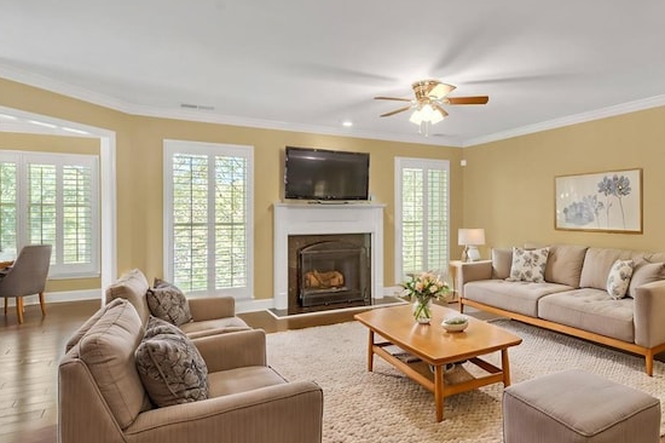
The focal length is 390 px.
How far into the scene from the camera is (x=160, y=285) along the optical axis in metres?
3.31

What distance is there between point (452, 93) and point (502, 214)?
2761 mm

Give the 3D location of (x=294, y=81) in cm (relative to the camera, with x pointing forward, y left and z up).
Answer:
(386, 37, 138)

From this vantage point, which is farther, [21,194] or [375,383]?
[21,194]

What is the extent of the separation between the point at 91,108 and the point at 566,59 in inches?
186

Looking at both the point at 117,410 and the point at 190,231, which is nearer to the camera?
the point at 117,410

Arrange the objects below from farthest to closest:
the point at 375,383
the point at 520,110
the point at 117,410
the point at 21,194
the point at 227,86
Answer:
the point at 21,194, the point at 520,110, the point at 227,86, the point at 375,383, the point at 117,410

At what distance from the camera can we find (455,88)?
12.4ft

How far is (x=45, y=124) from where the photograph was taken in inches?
157

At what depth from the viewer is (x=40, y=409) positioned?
9.24 feet

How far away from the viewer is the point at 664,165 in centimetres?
415

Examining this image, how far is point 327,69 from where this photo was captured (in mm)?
3523

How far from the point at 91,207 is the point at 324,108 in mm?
4158

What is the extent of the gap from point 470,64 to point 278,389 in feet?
9.72

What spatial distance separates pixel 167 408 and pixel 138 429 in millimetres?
143

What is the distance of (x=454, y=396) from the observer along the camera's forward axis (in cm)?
295

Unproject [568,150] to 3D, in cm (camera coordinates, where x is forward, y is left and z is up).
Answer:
(512, -316, 95)

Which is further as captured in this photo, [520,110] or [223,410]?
[520,110]

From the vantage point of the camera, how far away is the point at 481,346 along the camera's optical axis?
109 inches

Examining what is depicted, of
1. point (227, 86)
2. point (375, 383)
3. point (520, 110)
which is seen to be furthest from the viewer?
point (520, 110)

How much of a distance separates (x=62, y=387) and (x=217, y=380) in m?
0.91

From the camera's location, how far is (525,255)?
16.3ft

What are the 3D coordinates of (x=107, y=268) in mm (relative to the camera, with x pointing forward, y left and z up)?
(4603, 2631, -544)
